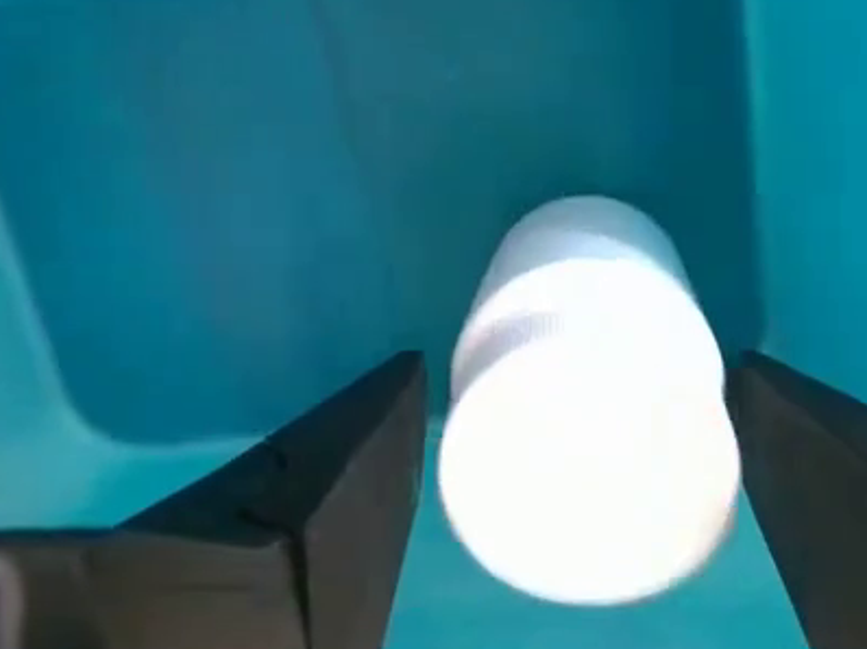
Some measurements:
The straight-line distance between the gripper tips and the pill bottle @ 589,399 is 0.030 meters.
